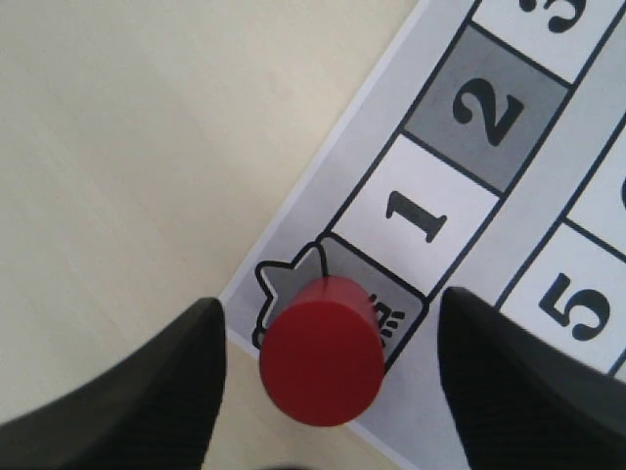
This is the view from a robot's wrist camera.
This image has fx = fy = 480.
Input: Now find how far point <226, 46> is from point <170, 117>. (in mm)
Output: 36
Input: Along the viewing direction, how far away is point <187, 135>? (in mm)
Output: 191
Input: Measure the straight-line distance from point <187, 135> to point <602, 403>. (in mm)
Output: 164
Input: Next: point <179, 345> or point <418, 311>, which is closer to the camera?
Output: point <179, 345>
